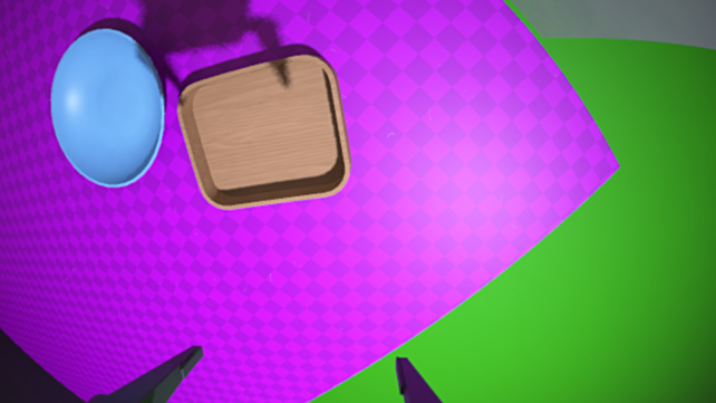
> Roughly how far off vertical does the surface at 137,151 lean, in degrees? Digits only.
57
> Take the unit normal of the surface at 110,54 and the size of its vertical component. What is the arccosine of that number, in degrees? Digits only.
32
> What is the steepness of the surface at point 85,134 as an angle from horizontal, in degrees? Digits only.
36
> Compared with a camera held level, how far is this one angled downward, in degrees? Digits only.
66
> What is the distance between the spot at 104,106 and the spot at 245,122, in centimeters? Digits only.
19
